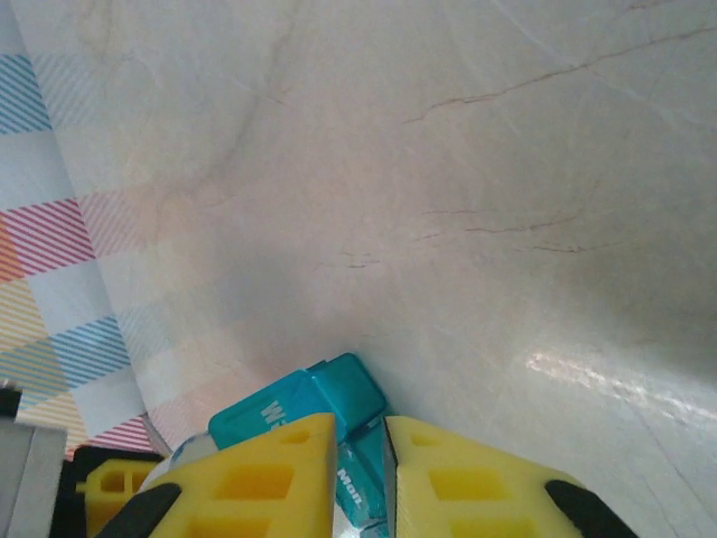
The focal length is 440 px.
### Tell me how far it is between the surface at (670, 185) and the surface at (148, 186).
12.0 inches

### Quick one: the surface at (517, 438) or the surface at (184, 239), which is farther out from the camera?
the surface at (184, 239)

### depth check: the surface at (670, 185) beyond the surface at (148, 186)?
no

